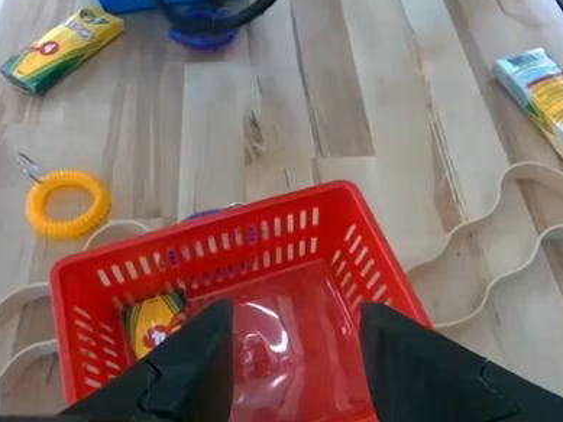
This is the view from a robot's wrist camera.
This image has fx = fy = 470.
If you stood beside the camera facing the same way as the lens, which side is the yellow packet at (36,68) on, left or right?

left

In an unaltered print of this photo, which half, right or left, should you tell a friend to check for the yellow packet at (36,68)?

left

